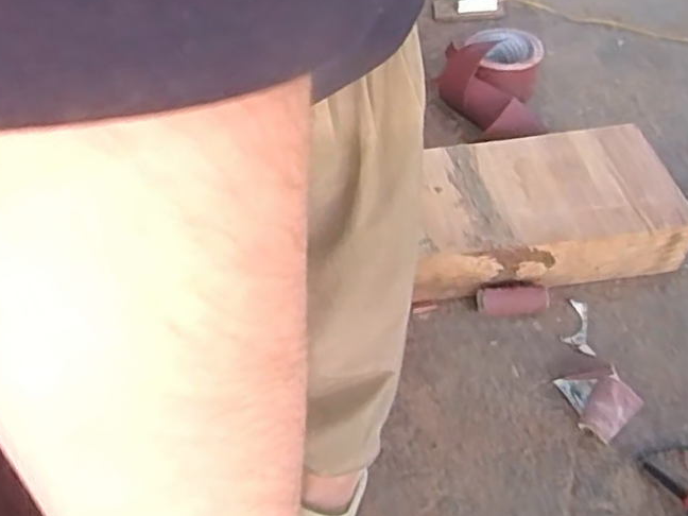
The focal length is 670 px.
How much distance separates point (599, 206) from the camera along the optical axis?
121.8 cm

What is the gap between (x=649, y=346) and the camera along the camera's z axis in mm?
1161

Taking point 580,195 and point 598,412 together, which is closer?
point 598,412

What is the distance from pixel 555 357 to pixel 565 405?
0.094m

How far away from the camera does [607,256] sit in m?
1.224

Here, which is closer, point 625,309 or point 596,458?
point 596,458

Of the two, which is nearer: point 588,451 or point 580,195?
point 588,451

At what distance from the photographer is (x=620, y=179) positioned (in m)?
1.255

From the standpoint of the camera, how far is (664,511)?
0.976 m

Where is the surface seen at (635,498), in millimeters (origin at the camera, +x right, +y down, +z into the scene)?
(430, 356, 988)

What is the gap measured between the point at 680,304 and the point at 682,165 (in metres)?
0.388

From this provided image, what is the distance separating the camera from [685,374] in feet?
3.704

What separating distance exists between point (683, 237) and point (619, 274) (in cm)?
12.2

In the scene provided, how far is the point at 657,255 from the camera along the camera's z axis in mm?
1198

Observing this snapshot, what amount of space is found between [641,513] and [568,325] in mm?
340

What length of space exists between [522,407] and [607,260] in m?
0.325

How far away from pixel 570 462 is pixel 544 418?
80 mm

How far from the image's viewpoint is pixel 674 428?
106.2 cm

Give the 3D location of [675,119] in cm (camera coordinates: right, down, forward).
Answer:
(75.2, -31.3, 155.0)

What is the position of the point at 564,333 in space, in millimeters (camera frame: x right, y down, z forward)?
(389, 136, 1190)

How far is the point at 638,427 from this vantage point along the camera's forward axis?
107.1cm
